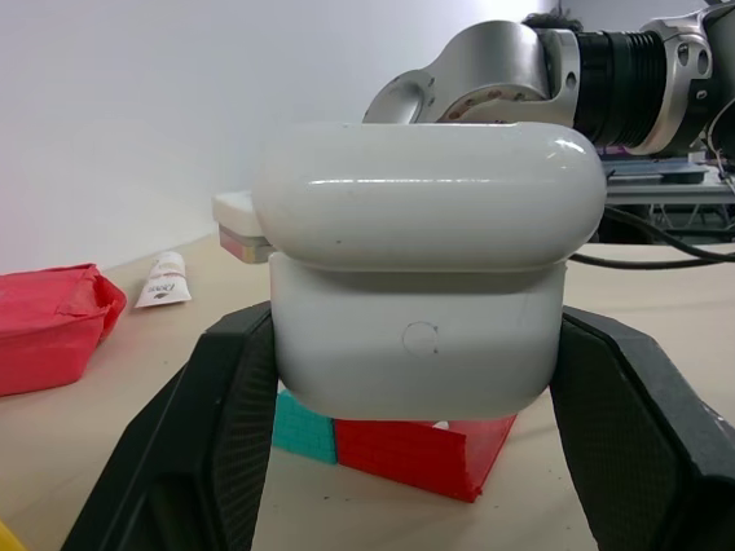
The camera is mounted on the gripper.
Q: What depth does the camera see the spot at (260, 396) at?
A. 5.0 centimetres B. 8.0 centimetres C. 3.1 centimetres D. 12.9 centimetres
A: B
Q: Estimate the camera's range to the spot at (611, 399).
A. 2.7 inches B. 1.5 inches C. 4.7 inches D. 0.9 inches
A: A
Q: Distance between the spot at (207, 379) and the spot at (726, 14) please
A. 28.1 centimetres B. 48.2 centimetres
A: A
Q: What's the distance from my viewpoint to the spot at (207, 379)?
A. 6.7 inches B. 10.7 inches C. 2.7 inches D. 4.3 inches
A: C
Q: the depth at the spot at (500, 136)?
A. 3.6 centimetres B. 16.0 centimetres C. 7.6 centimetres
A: C
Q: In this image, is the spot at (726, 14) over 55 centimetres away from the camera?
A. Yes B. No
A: B
